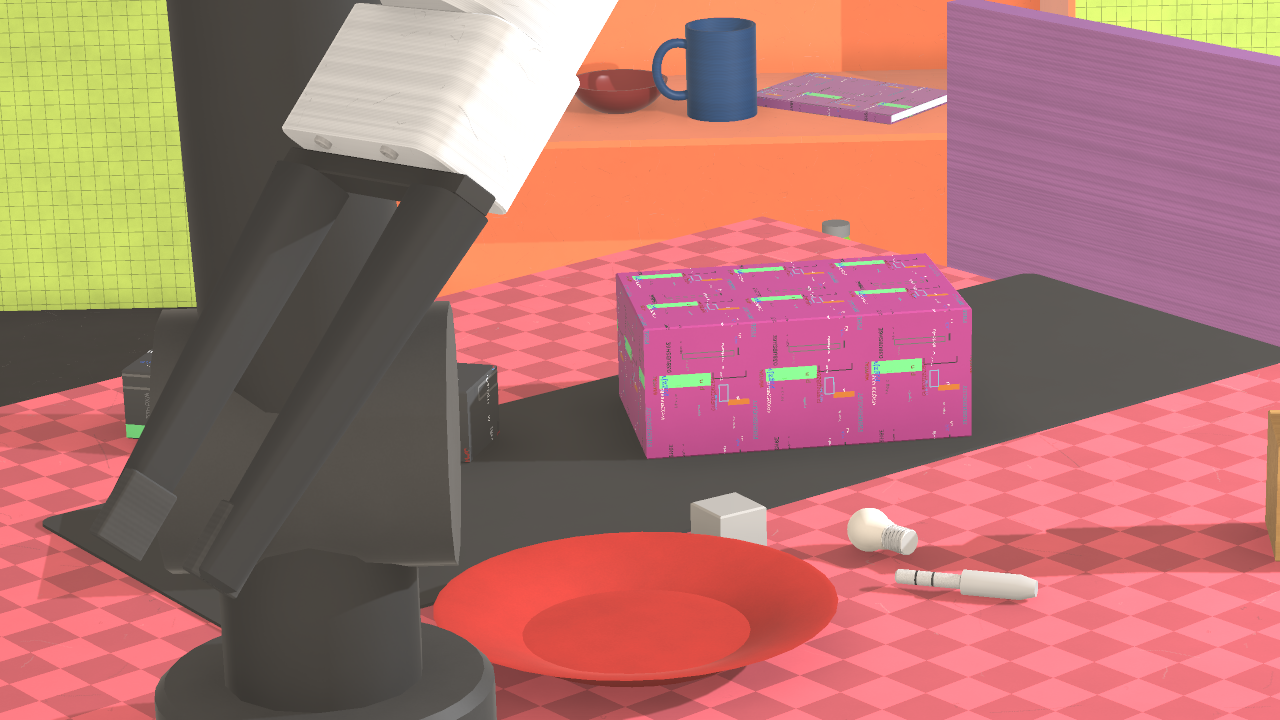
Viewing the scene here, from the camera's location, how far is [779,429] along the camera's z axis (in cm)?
168.0

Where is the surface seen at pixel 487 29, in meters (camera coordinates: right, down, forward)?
(-0.039, -0.084, 0.872)

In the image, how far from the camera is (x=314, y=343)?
1249 millimetres

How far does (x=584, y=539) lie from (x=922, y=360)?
0.24 meters

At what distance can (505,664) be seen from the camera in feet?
4.56

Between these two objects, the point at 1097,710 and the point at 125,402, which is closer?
the point at 1097,710

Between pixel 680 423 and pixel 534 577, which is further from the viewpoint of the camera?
pixel 680 423

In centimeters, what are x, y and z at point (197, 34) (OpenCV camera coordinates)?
(-15.4, -11.3, 119.6)

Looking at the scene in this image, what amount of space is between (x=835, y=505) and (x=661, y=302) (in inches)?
6.03

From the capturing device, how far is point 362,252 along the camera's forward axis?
4.077 feet

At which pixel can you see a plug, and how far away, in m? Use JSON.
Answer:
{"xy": [974, 583], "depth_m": 1.490}

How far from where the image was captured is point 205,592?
4.990 feet

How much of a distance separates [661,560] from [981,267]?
74.7cm

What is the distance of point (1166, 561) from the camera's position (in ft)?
5.02

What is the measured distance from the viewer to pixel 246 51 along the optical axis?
3.907 feet

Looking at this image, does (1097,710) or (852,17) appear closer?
(1097,710)

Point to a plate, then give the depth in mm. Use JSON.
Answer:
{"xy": [637, 607], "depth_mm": 1483}

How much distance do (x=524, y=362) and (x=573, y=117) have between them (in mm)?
1796

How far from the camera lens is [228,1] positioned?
3.877ft
